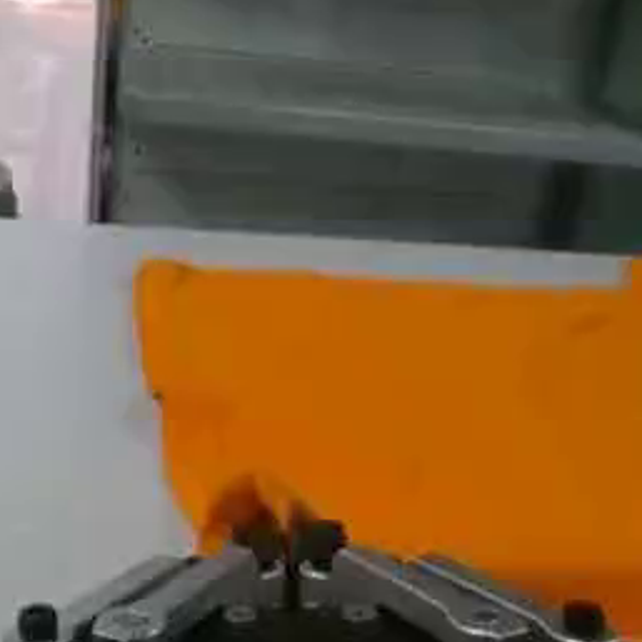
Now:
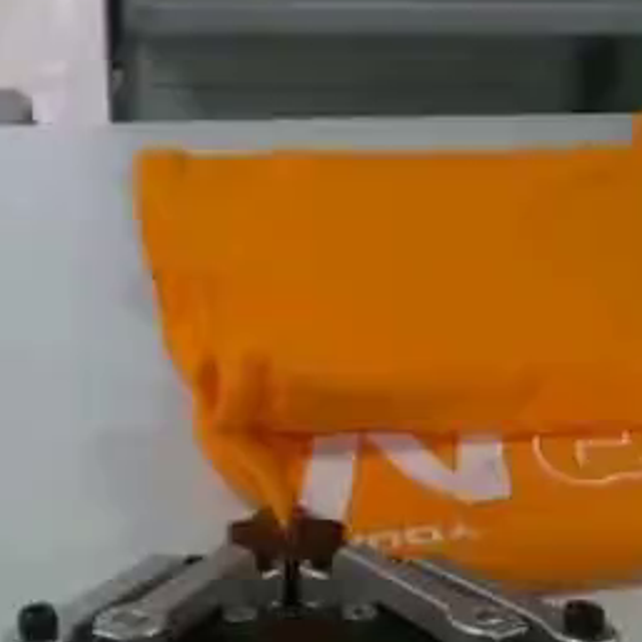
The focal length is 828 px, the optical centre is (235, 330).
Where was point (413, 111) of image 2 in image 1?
[388, 215]
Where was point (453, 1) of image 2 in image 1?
[437, 117]
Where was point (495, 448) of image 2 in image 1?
hidden
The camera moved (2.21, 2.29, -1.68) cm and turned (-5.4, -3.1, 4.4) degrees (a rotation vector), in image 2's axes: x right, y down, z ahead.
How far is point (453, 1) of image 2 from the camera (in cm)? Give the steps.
In image 1: (437, 117)
Lens distortion: small
Corrected for the turn = (437, 117) rotated by (5.4, 3.1, -4.4) degrees = (471, 10)
Disparity in x = 471 - 453 = 18 px
Pixels from centre = 471 - 235 = 236 px
Depth = (focal length * move right - pixels from centre * move ahead) / disparity = (828 * 2.21 - 236 * (-1.68)) / 18 = (1829.88 - (-396.48)) / 18 = 2226.36 / 18 = 123.7 cm
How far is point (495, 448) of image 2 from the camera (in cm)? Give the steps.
In image 1: hidden, so can't triangulate
Estimated depth ~ 26.4 cm
